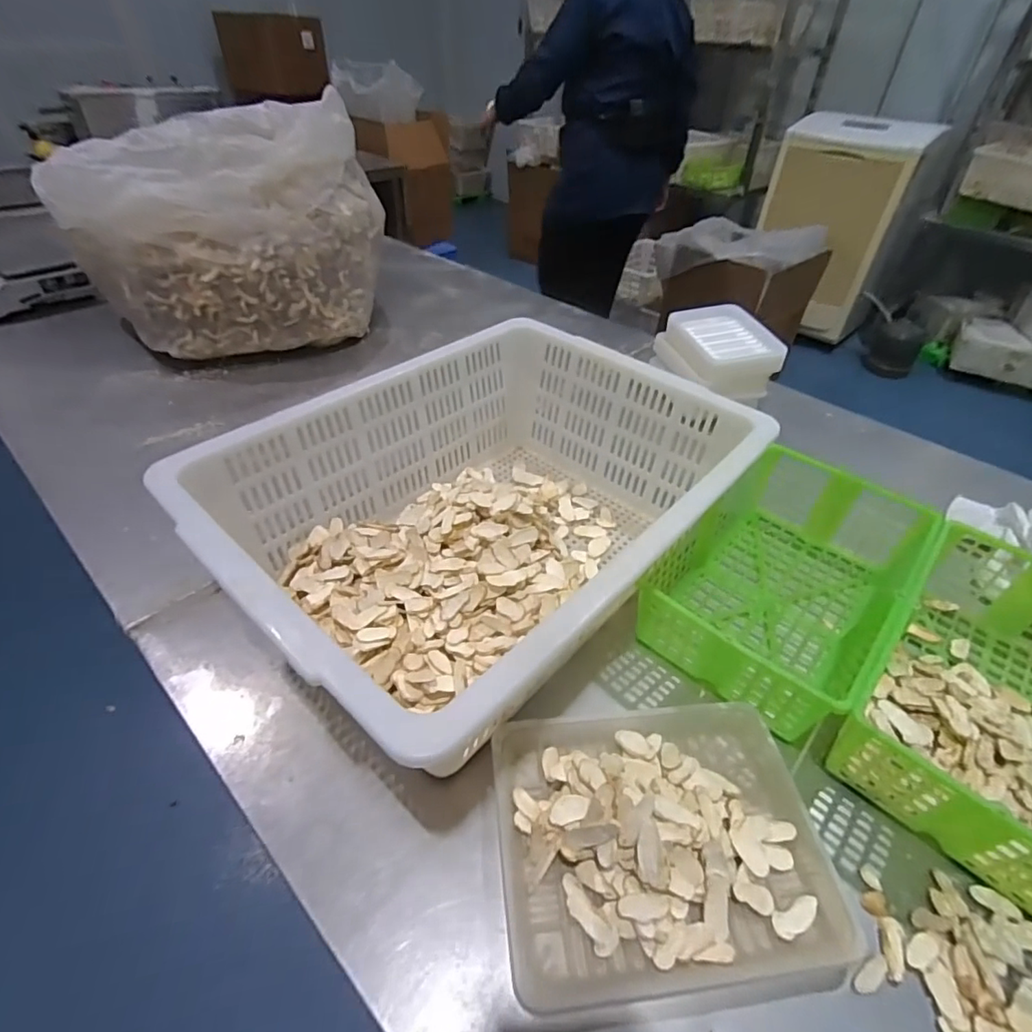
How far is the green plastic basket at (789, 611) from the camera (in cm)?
61.3
